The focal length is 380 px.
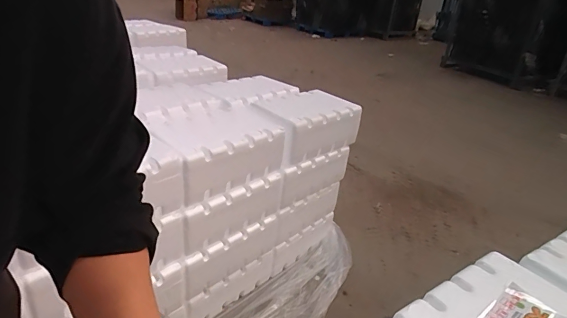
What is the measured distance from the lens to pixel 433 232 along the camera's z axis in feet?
5.84

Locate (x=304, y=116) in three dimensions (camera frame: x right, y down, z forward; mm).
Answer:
(69, -142, 1255)

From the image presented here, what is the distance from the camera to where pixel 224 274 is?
4.014 feet

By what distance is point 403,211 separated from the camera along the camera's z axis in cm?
186.7

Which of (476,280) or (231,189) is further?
(231,189)

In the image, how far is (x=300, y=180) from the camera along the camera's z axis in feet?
4.33

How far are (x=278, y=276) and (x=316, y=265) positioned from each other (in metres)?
0.17

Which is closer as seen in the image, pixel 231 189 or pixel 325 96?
pixel 231 189

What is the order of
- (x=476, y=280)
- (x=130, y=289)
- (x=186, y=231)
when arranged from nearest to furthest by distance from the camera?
(x=130, y=289) → (x=476, y=280) → (x=186, y=231)

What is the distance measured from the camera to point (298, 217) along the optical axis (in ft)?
4.63

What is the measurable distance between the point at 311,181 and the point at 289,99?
0.31 m

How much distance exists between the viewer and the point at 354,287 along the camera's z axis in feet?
4.71

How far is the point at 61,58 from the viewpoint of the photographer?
21.7 centimetres

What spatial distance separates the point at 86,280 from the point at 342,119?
44.93 inches

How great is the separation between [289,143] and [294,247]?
47.5 cm

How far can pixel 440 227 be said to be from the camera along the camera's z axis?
1.81m

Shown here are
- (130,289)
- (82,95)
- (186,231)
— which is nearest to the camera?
(82,95)

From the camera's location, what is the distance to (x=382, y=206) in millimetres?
1893

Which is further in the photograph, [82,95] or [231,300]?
[231,300]

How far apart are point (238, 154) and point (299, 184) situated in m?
0.32

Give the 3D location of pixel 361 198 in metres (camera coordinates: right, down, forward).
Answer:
(0.404, 0.208, 1.949)

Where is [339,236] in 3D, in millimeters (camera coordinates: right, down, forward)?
(243, 336, 1628)

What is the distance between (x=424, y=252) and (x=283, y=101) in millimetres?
903
